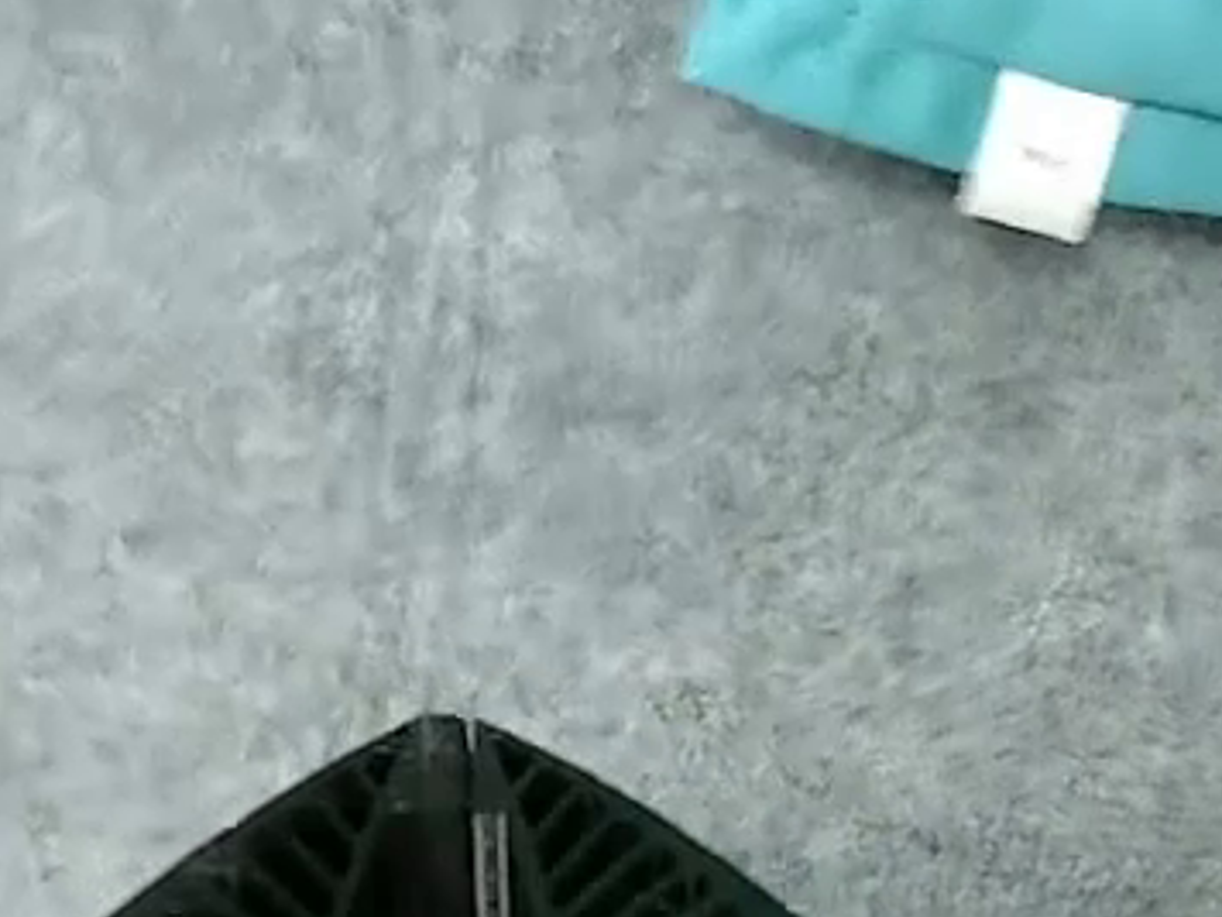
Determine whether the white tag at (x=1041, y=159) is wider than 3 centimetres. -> no
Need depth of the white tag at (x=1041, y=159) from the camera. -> 18 centimetres
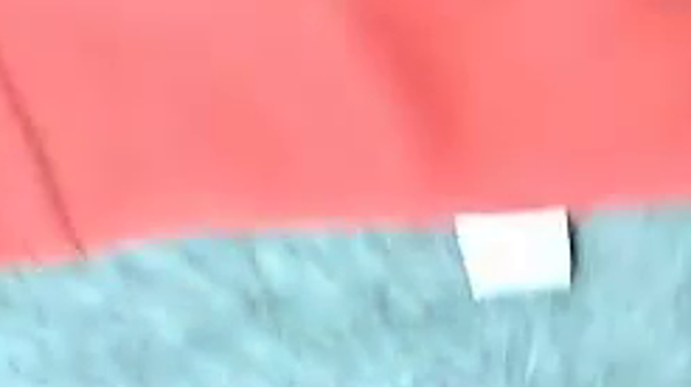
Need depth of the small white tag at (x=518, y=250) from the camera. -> 18 centimetres
